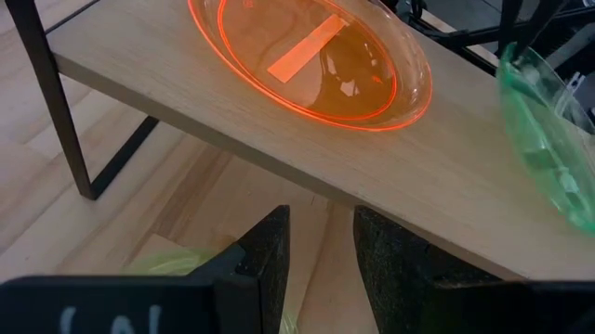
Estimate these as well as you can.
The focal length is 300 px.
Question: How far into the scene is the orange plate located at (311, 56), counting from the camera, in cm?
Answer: Approx. 17.8 centimeters.

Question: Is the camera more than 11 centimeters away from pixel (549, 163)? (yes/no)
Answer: Yes.

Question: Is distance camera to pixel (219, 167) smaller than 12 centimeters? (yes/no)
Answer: No.

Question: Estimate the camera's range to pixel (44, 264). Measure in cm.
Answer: Approx. 19.6 centimeters.

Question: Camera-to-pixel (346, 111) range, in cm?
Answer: Approx. 16.7 centimeters.

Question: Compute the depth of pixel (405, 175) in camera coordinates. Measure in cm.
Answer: Approx. 16.1 centimeters.

